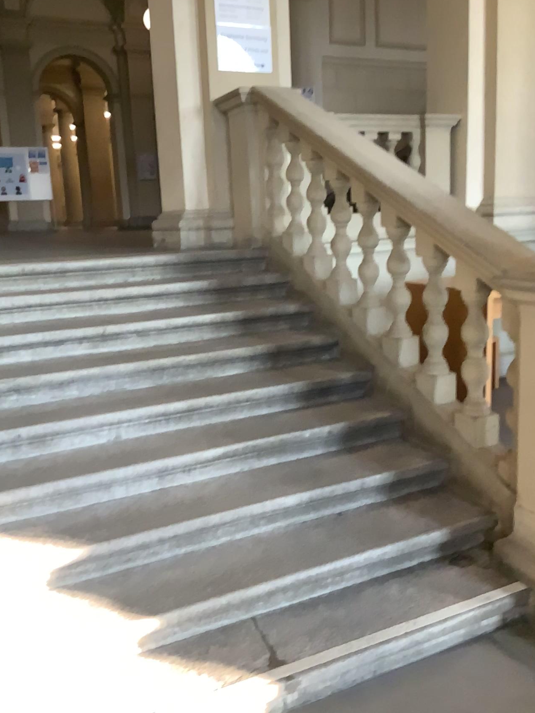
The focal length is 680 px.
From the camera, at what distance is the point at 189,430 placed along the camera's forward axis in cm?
307

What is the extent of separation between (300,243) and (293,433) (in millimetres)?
1490

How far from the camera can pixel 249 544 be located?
262cm

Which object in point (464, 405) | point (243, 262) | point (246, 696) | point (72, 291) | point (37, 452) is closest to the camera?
point (246, 696)

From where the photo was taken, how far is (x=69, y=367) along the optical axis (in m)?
3.30

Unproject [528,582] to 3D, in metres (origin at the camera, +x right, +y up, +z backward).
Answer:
(0.98, -0.85, -2.58)

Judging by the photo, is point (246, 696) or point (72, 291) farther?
point (72, 291)

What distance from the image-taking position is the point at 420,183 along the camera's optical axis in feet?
10.4

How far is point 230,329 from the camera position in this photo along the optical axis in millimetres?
3782

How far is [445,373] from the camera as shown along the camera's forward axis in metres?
3.08

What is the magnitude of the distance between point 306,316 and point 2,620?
238cm

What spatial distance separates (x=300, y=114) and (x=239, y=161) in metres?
0.85

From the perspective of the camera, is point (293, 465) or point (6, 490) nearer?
point (6, 490)

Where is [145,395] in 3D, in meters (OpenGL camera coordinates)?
(-0.58, -0.18, -3.20)

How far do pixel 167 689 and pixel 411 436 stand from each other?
1691mm

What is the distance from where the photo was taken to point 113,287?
154 inches

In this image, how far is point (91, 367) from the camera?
3324 mm

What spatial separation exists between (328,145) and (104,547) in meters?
2.31

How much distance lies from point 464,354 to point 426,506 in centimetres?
68

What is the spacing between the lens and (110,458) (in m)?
2.84

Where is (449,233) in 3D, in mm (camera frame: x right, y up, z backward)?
(784, 529, -2902)

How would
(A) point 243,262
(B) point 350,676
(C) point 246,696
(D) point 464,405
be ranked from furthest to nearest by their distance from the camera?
1. (A) point 243,262
2. (D) point 464,405
3. (B) point 350,676
4. (C) point 246,696

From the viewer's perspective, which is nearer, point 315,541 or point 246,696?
point 246,696
